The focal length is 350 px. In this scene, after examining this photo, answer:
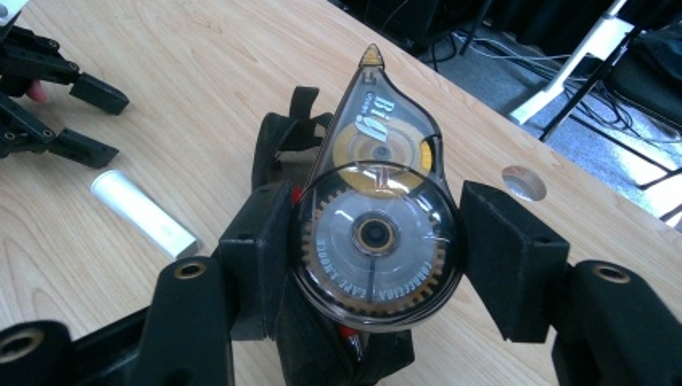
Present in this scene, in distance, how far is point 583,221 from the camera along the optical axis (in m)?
0.35

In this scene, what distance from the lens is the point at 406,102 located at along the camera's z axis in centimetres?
10.7

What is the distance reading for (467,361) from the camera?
0.811 feet

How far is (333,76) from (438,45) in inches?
60.89

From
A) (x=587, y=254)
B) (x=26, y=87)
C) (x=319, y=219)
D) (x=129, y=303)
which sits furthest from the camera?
(x=587, y=254)

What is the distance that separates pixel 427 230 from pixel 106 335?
0.07 m

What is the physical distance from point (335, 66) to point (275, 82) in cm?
8.5

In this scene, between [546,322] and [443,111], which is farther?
[443,111]

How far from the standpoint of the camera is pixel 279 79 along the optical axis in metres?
0.40

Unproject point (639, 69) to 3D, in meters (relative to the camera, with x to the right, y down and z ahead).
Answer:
(0.917, -0.376, 1.065)

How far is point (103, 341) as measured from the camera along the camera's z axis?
61 mm

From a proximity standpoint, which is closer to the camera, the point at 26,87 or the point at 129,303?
the point at 129,303

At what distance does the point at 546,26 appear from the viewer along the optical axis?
183.7cm

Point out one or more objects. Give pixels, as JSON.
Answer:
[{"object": "clear teardrop-shaped tape dispenser", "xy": [378, 209]}]

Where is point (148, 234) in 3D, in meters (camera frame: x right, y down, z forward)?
(-0.133, 0.029, 0.242)

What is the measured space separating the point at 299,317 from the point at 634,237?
1.206 ft

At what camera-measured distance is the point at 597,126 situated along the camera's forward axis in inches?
62.80

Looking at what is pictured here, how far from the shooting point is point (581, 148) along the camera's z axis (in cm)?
144.2
